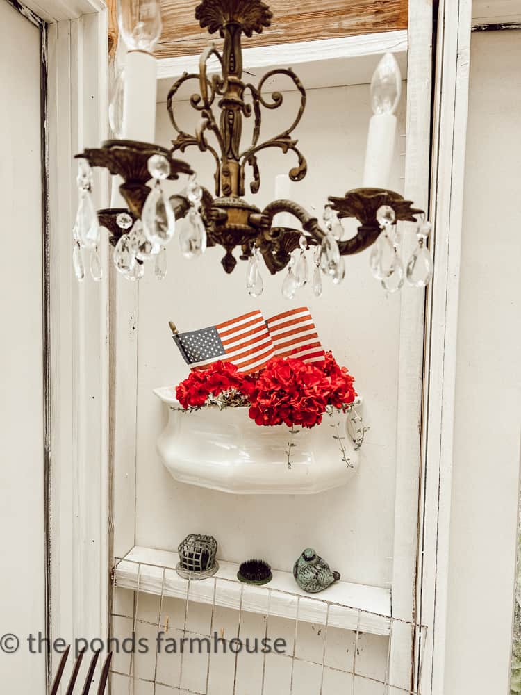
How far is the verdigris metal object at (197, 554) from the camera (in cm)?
133.7
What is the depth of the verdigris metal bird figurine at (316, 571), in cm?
126.1
